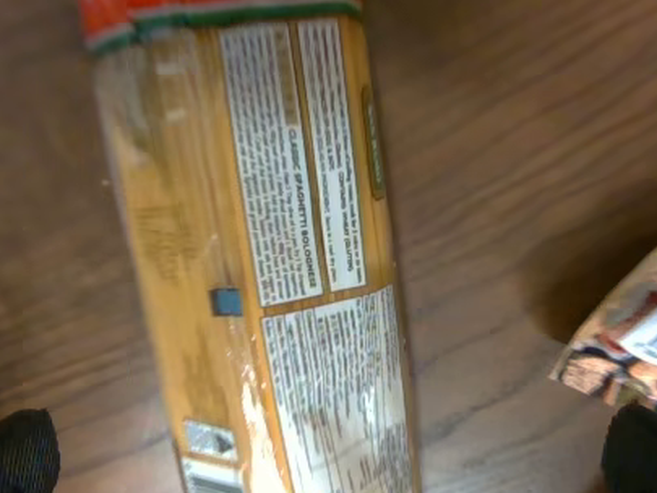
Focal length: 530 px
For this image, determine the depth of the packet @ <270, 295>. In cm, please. 15.6 cm
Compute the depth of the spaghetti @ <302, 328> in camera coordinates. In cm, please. 15.9 cm
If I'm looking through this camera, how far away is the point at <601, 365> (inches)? 6.7 in
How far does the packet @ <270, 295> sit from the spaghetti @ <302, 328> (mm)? 14 mm
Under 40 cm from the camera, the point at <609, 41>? yes
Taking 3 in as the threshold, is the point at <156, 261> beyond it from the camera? yes
